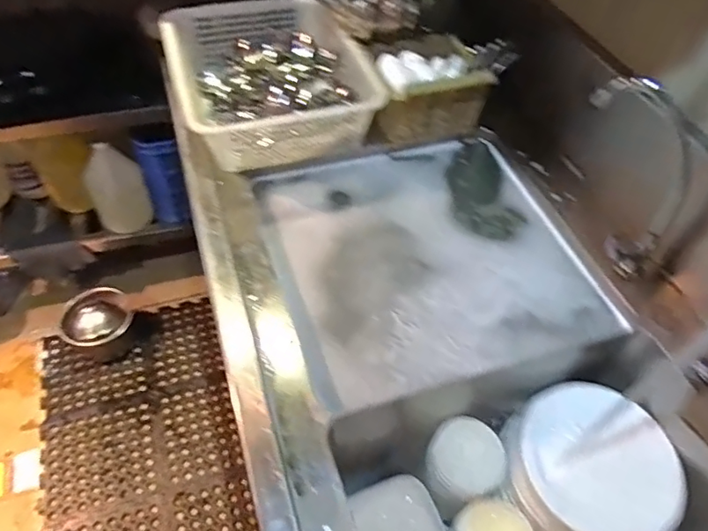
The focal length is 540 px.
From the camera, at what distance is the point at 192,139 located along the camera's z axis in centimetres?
91.0

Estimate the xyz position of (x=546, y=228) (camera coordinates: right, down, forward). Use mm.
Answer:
(350, -67, 984)

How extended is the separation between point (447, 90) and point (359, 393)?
0.572m

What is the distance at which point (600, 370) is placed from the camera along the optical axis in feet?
2.790

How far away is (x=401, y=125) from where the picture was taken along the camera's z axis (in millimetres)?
1080

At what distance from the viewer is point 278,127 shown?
3.160 feet

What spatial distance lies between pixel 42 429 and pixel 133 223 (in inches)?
25.15

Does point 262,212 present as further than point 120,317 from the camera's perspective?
No

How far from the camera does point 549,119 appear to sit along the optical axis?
1214 mm

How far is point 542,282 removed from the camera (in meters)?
0.915

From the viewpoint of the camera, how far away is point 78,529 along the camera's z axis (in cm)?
133.9

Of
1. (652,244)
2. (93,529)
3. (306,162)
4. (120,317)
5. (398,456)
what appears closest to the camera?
(652,244)

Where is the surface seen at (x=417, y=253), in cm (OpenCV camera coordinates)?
(11.1, -2.1, 94.3)

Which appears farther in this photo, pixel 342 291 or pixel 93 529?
pixel 93 529

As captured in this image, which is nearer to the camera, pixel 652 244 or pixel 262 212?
pixel 652 244

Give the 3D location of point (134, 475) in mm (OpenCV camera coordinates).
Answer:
(-584, 560, 1438)

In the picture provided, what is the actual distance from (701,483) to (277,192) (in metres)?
0.820

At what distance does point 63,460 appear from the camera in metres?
1.449

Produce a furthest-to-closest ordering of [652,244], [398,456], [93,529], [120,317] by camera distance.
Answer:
[120,317]
[93,529]
[398,456]
[652,244]

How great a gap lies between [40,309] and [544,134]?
1.662 m

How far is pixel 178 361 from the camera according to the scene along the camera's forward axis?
1.659 metres

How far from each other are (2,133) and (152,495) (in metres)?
0.975

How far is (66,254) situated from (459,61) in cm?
130.5
